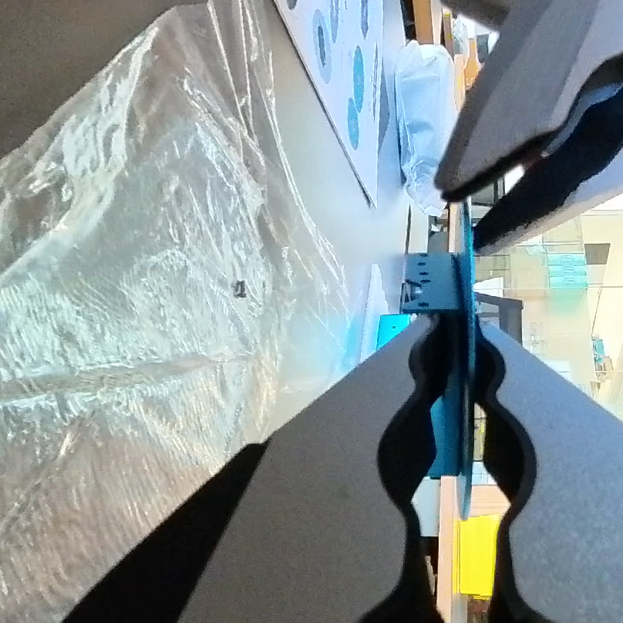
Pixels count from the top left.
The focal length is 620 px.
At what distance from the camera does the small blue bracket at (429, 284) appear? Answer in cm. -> The depth is 13.1 centimetres.
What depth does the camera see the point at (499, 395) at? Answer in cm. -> The point at (499, 395) sits about 10.0 centimetres away.
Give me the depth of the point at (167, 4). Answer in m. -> Roughly 0.235 metres.
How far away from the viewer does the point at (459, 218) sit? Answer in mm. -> Roughly 145 millimetres from the viewpoint.
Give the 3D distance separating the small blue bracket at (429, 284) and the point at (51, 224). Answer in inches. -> Best guess: 3.7 inches.
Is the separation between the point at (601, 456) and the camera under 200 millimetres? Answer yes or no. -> Yes.
